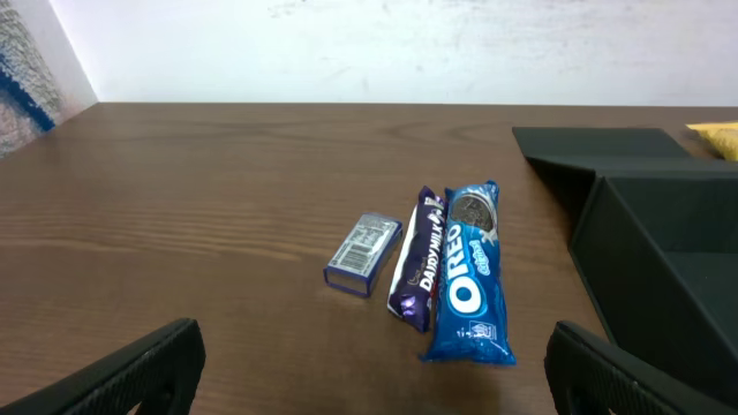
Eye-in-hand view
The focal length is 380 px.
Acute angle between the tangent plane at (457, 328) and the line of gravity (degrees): 63 degrees
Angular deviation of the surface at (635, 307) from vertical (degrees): 1 degree
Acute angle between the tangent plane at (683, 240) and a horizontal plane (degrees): 90 degrees
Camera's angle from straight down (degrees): 52 degrees
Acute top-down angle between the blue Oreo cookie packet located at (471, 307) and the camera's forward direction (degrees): 13 degrees
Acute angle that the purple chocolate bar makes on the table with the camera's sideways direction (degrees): 73 degrees
